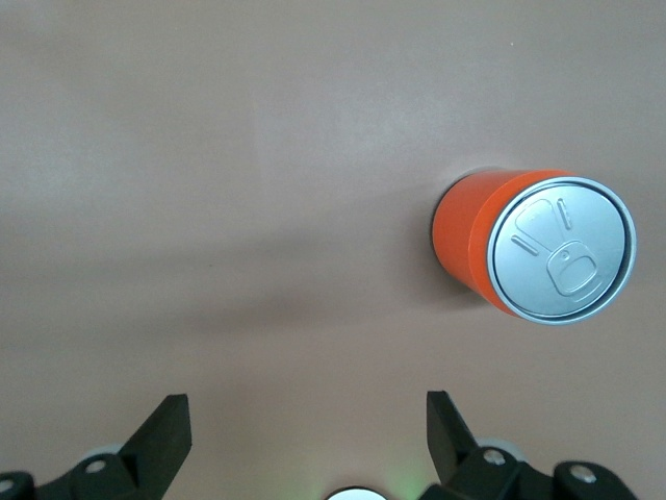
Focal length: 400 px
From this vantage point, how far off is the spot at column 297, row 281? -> Approximately 25.5 inches
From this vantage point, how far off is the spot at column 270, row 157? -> Approximately 24.0 inches
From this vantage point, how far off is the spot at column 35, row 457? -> Approximately 27.7 inches
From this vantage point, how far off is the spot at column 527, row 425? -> Approximately 27.7 inches
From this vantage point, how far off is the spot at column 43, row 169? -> Approximately 23.9 inches
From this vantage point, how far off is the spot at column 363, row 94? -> Approximately 23.3 inches
